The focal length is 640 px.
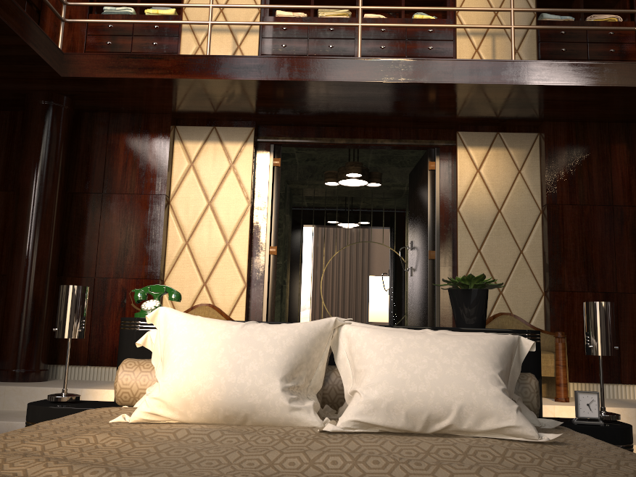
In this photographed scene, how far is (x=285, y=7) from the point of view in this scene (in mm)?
4154

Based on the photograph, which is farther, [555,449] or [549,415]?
[549,415]

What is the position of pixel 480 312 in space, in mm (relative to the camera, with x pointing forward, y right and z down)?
(2374, 597, 273)

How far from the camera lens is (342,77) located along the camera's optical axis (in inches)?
159

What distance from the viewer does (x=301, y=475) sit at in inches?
42.4

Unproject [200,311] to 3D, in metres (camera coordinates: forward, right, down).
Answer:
(4.44, -0.81, 0.50)

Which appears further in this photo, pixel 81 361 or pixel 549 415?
pixel 81 361

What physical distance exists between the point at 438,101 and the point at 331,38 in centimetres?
113

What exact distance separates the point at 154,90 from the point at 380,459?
3619 millimetres

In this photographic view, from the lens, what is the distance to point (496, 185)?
4.65 meters

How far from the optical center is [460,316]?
2398 millimetres

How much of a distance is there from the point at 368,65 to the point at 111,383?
2.63 m

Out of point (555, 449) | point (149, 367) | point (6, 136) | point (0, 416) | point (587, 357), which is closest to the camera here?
point (555, 449)

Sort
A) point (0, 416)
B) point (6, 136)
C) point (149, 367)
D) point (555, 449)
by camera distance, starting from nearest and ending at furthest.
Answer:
point (555, 449) → point (149, 367) → point (0, 416) → point (6, 136)

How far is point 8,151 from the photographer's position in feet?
15.4

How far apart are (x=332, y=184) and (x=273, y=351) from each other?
4.19 m

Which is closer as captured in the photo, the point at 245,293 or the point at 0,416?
the point at 0,416

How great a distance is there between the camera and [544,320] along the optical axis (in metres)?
4.50

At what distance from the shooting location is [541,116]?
4.52 metres

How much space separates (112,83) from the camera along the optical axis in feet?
13.7

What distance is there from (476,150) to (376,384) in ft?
11.3

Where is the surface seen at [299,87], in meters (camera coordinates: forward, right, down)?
(4.13, -0.12, -0.98)

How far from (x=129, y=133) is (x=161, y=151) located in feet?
0.92
